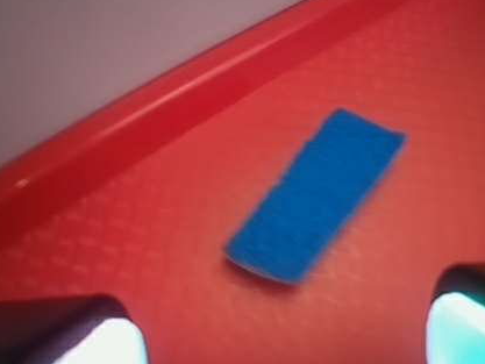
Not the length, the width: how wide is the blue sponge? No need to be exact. about 29 mm
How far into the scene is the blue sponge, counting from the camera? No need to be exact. about 156 mm
